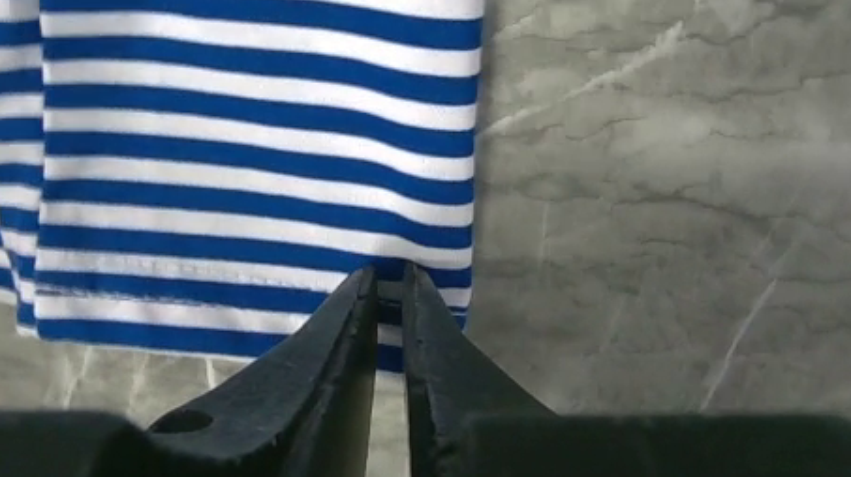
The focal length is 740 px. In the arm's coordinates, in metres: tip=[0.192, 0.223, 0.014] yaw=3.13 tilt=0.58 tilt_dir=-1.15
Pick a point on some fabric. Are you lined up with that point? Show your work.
Fabric: pixel (143, 10)
Spot straight below the gripper: (391, 286)
Gap right in the image: about -0.049 m
Gap up in the image: about 0.054 m
Image right, in the arm's axes = (cos(yaw), sin(yaw)) = (cos(3.13), sin(3.13)) = (-1.000, 0.012)
Image up, in the arm's axes = (-sin(yaw), cos(yaw)) = (-0.012, -1.000)
Move = gap right * image right + gap up * image up = -0.049 * (-1.000, 0.012) + 0.054 * (-0.012, -1.000) = (0.048, -0.055) m
New position = tip + move = (0.192, 0.223) + (0.048, -0.055) = (0.240, 0.168) m
Distance to move = sqrt(0.048^2 + (-0.055)^2) = 0.073 m
Lined up (within 0.02 m)? 0.073 >= 0.02, so no
